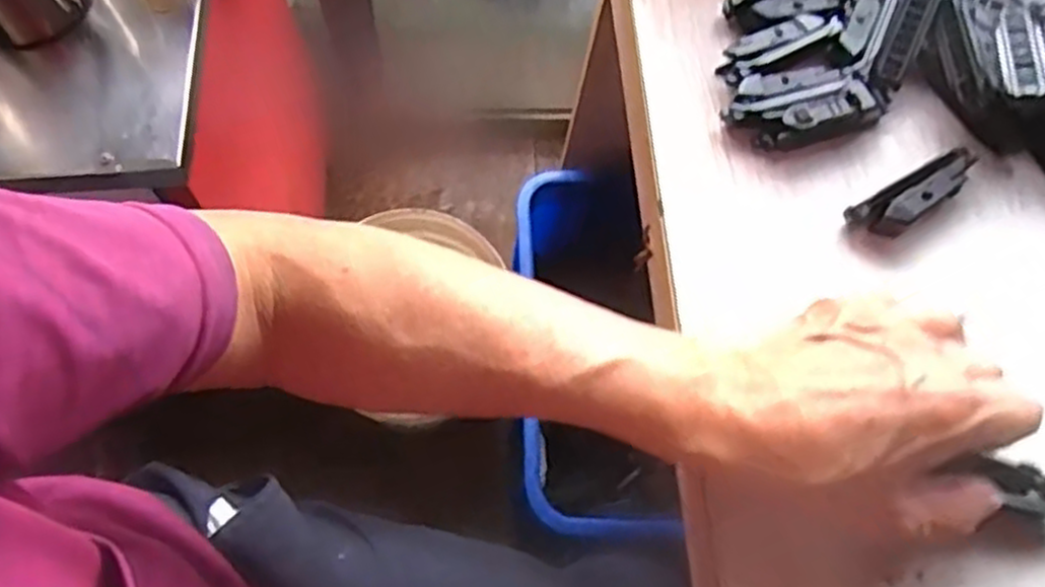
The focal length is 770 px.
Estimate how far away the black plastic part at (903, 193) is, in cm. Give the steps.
Endpoints: (847, 229), (976, 157)
Physical span ~ 7.9 cm
Apparent span = sqrt((976 - 847)**2 + (229 - 157)**2) = 148 px
Distance = focal length * physical span / apparent span = 770 * 7.9 / 148 = 41.1 cm
